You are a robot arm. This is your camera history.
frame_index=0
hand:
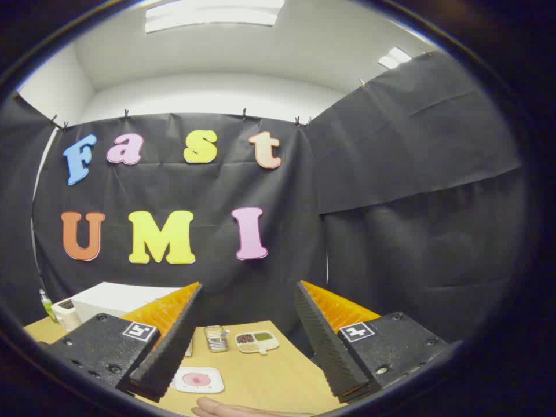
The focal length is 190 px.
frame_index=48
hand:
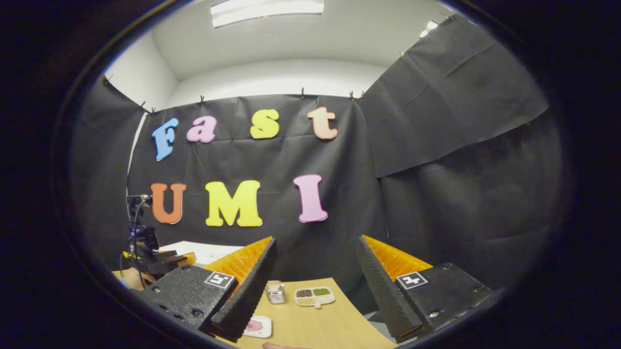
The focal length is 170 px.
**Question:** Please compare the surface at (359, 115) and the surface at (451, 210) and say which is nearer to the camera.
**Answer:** the surface at (451, 210)

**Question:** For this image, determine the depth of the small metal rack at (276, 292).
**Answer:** 494 millimetres

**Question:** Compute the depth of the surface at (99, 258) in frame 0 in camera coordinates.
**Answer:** 571 millimetres

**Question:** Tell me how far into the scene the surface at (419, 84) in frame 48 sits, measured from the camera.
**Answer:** 577 millimetres

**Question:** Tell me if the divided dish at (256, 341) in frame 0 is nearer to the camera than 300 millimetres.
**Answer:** nope

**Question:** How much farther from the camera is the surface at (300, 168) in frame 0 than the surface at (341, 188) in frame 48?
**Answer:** 176 millimetres

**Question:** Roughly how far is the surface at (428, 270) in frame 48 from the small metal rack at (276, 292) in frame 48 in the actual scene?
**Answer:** 674 millimetres

